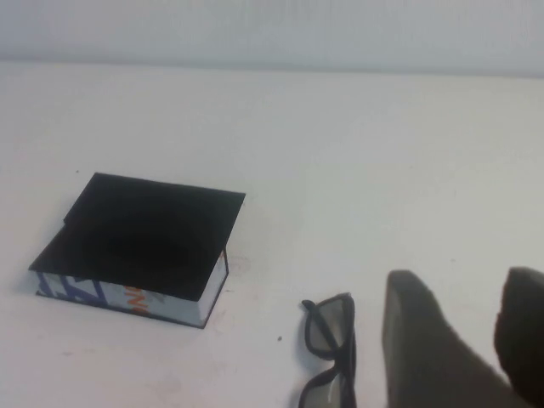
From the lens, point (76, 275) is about 45 cm away.
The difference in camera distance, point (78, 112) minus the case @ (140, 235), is 24 cm.
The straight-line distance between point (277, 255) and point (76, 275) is 19 cm.
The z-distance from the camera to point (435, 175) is 60 cm.
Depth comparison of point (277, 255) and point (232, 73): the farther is point (232, 73).
